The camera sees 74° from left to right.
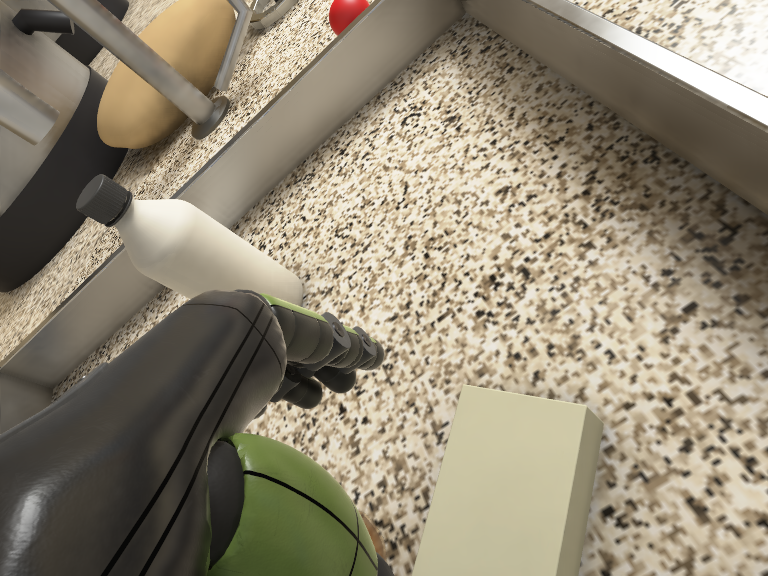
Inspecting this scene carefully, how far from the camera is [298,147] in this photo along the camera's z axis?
487mm

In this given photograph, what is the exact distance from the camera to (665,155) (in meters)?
0.276

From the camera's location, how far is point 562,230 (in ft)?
0.958

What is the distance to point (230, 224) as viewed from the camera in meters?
0.520

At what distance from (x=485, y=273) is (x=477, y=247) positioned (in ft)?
0.070

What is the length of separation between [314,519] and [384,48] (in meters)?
0.438

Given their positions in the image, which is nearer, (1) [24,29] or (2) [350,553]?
(2) [350,553]

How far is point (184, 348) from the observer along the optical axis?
105mm

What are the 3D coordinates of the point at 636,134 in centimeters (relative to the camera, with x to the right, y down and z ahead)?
(14.5, -8.8, 29.3)

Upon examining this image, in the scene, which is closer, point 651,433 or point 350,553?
point 350,553

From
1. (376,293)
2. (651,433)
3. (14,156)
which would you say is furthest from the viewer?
(14,156)

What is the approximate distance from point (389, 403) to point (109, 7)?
1.621m

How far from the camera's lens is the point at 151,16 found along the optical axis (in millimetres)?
1247

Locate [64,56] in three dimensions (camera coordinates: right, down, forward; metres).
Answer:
(-0.521, -0.377, 0.831)

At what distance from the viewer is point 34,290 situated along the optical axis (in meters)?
0.794

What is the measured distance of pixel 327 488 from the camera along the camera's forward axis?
0.334ft

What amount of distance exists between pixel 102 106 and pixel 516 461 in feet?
2.537

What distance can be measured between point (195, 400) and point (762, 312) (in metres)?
0.230

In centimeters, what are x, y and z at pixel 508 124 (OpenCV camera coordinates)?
(8.7, -11.4, 35.7)

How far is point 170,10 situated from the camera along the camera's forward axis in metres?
0.725

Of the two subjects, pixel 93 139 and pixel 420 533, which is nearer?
pixel 420 533

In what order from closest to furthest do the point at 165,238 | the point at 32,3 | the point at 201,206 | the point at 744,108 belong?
the point at 744,108
the point at 165,238
the point at 201,206
the point at 32,3

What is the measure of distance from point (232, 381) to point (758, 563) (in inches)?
7.77
